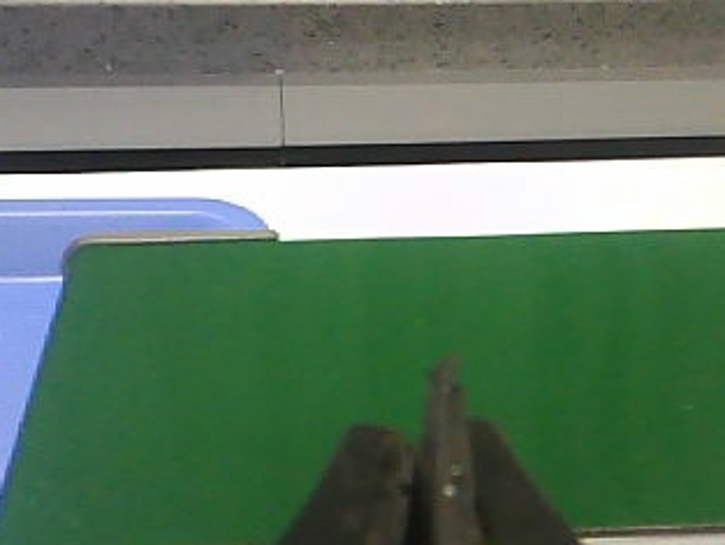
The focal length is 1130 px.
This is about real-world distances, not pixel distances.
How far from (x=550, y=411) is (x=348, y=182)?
0.270 metres

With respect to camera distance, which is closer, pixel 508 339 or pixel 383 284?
pixel 508 339

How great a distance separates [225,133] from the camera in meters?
0.607

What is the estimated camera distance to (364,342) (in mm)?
390

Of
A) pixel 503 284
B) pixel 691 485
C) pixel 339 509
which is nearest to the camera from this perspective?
pixel 339 509

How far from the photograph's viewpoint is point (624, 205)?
1.923 ft

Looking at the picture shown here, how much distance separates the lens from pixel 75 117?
59.6cm

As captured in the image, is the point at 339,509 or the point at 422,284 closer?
the point at 339,509

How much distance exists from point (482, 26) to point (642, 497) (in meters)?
0.310

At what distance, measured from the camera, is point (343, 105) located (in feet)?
1.965

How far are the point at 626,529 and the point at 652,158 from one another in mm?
346

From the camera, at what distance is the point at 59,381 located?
0.373 metres

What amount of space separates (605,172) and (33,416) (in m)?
0.360

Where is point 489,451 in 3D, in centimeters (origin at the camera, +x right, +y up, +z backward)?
(1.2, -1.7, -10.6)

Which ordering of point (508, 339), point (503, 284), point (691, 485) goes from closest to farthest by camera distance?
1. point (691, 485)
2. point (508, 339)
3. point (503, 284)

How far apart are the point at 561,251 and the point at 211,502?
174 mm

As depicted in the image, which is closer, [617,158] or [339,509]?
[339,509]

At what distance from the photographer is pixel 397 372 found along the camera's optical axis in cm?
37.7

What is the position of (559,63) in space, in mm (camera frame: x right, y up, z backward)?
(103, 109, -585)

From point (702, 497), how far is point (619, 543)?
30mm

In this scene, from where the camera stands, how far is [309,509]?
98mm

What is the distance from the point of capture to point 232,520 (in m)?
0.325

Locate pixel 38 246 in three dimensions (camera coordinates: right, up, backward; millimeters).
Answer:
(-146, 12, -521)
